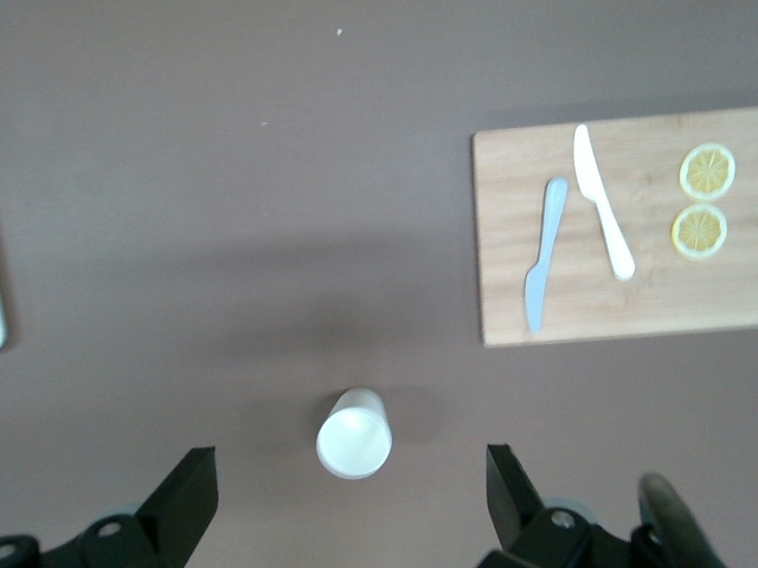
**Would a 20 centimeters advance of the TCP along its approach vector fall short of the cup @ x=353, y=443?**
yep

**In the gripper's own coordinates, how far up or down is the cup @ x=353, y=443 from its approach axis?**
down: 14.9 centimeters

